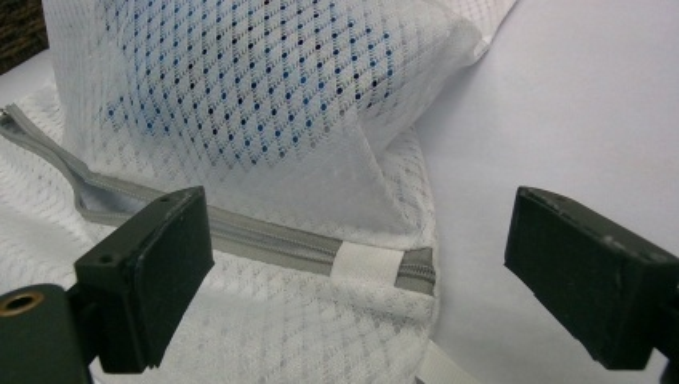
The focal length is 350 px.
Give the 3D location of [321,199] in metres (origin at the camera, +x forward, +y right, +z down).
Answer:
(0.141, -0.007, 0.003)

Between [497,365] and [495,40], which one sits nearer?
[497,365]

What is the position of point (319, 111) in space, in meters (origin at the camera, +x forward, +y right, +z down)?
(0.129, -0.007, -0.030)

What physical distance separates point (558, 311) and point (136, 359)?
0.295ft

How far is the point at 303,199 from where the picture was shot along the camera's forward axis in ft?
0.47

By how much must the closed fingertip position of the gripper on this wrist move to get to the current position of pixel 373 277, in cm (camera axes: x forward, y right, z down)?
(1.5, 0.4, 2.3)

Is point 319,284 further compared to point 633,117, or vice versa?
point 633,117

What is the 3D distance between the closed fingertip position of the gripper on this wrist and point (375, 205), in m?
0.03

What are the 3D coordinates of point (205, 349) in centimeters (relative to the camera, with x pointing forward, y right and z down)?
(12.4, -4.7, 5.6)

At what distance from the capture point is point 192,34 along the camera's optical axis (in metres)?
0.14

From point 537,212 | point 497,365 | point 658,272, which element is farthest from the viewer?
point 497,365

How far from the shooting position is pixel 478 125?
0.17 metres

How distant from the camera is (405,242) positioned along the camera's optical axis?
137 millimetres

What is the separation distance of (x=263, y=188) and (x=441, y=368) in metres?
0.09

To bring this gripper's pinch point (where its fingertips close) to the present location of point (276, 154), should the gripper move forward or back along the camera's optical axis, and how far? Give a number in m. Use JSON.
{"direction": "forward", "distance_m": 0.025}

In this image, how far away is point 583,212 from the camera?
0.256 feet

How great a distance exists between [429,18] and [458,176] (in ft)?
0.22

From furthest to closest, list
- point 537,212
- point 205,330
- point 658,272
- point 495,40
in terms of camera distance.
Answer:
1. point 495,40
2. point 205,330
3. point 537,212
4. point 658,272

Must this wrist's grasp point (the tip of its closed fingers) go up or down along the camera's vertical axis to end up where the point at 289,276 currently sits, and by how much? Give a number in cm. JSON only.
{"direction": "down", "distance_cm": 2.4}

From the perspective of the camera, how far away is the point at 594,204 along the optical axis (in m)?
0.14

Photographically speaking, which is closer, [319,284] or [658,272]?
[658,272]

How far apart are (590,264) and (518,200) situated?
0.03 m

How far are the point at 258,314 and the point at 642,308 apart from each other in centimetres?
11.1

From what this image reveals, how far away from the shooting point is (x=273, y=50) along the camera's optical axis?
130 millimetres

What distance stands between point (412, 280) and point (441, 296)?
12 mm

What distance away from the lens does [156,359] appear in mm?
69

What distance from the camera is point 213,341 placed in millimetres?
125
